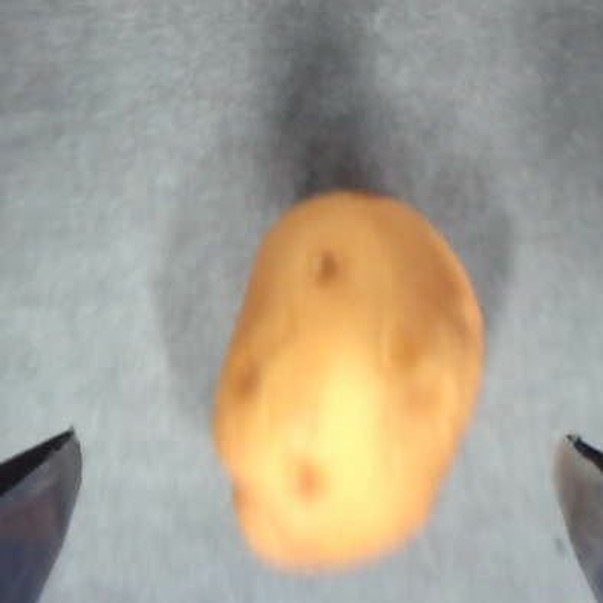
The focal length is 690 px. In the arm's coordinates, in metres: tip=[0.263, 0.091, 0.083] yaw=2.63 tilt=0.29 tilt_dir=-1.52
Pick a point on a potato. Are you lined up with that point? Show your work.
Potato: at (351, 378)
Spot straight below the gripper: (346, 414)
Offset right in the picture ≈ 0.001 m
Offset up in the picture ≈ 0.008 m
Picture right, in the arm's axes = (cos(yaw), sin(yaw)) = (cos(2.63), sin(2.63)) = (-0.872, 0.490)
Picture up, in the arm's axes = (-sin(yaw), cos(yaw)) = (-0.490, -0.872)
Move = offset right × picture right + offset up × picture up = 0.001 × (-0.872, 0.490) + 0.008 × (-0.490, -0.872) = (-0.005, -0.006) m
Goal = tip + move = (0.263, 0.091) + (-0.005, -0.006) = (0.258, 0.085) m
Distance to move = √((-0.005)² + (-0.006)²) = 0.008 m
Lined up (within 0.02 m)? 0.008 < 0.02, so yes
